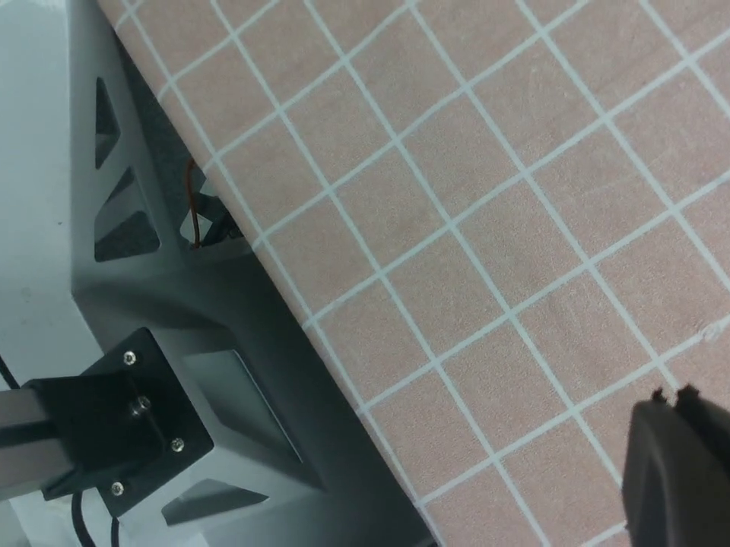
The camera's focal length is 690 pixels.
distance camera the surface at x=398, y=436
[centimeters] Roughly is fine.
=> 31
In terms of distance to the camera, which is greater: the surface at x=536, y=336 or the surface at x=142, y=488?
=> surface at x=142, y=488
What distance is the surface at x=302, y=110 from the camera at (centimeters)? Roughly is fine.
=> 34
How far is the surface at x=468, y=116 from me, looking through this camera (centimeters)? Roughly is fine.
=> 31
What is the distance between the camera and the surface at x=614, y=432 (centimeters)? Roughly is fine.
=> 28
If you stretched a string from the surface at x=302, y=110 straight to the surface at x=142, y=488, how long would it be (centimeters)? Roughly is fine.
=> 20
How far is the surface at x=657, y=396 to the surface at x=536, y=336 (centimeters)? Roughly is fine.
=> 5
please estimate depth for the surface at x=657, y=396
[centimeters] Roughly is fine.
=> 27
